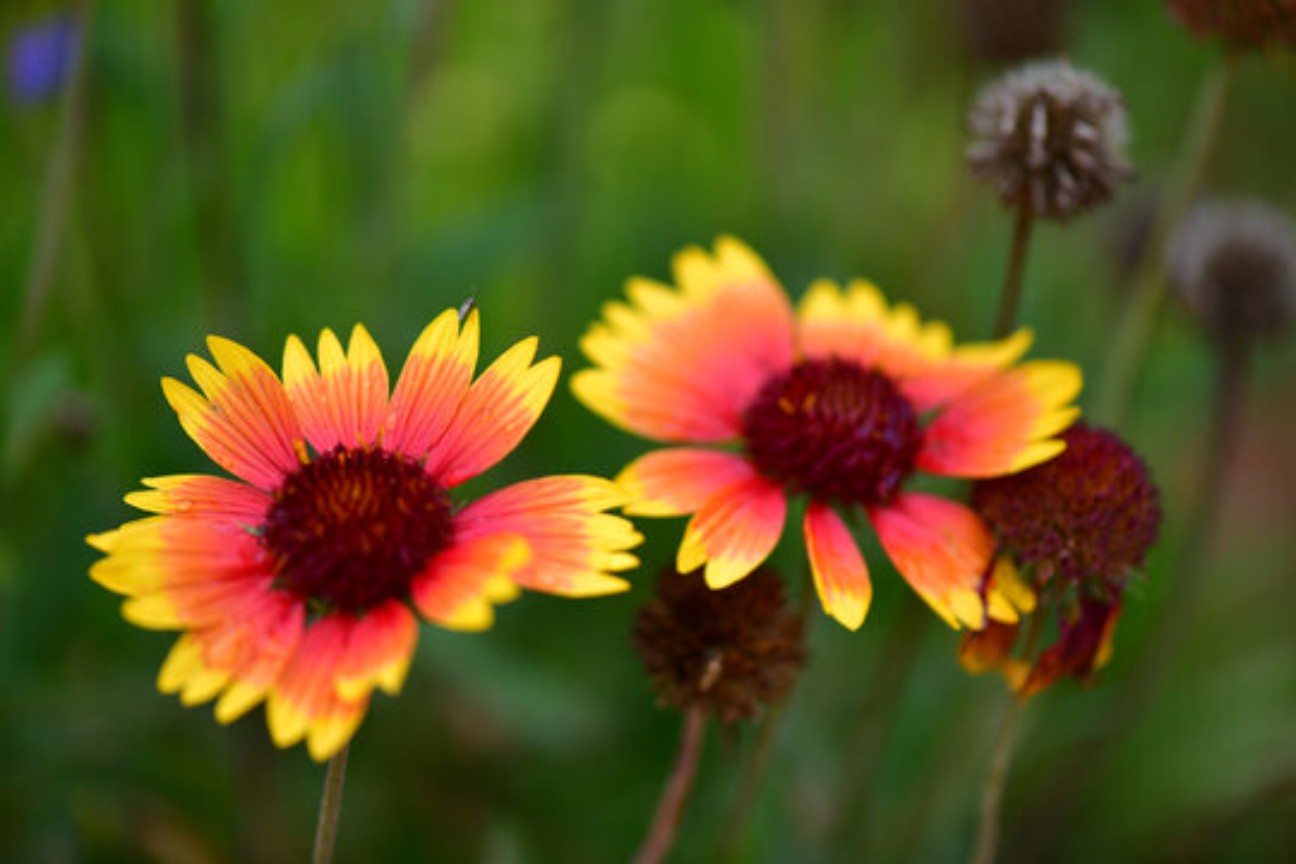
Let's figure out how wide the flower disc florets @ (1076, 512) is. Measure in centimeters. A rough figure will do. 2 centimeters
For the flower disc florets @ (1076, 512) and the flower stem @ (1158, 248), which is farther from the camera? The flower stem
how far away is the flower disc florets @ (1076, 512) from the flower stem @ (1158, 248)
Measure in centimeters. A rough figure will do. 7 centimeters
